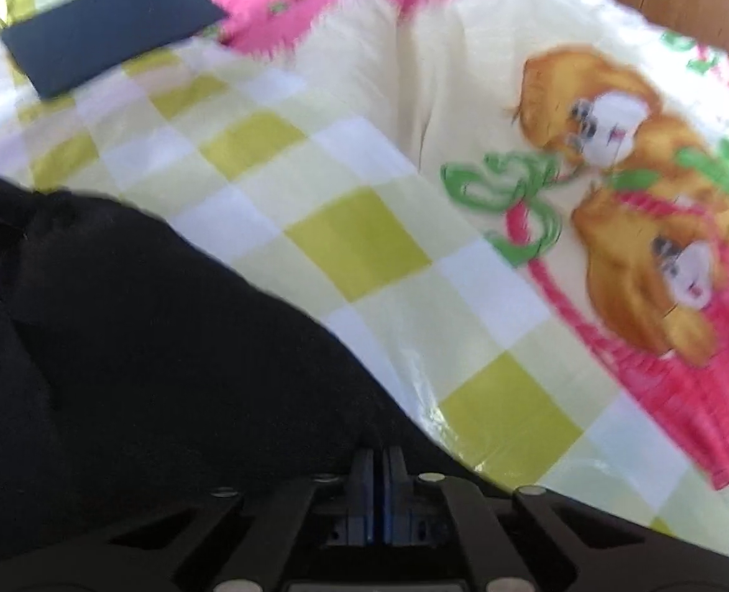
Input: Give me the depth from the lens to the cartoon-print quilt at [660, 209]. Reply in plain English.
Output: 25.6 cm or so.
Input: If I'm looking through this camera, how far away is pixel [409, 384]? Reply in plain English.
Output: 17.7 cm.
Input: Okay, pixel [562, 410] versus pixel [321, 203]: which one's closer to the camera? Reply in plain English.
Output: Going with pixel [562, 410].
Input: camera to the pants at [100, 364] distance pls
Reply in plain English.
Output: I'd say 16.7 cm.
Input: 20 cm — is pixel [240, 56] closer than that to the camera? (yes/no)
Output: No.
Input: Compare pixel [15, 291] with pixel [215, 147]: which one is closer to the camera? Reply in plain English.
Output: Pretty sure it's pixel [15, 291].
